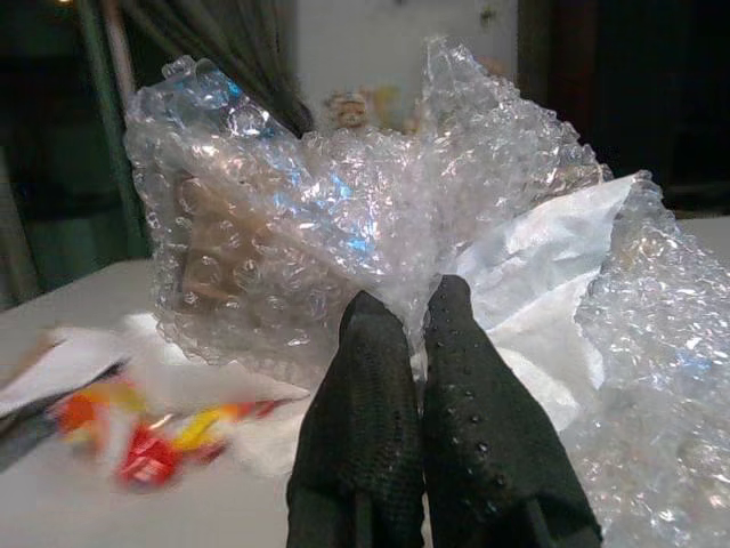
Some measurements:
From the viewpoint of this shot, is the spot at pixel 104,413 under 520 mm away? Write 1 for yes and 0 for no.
1
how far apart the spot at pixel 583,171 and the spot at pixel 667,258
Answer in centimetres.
3.1 cm
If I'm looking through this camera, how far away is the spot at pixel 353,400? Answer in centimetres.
6.3 cm
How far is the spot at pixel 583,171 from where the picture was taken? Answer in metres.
0.127 m
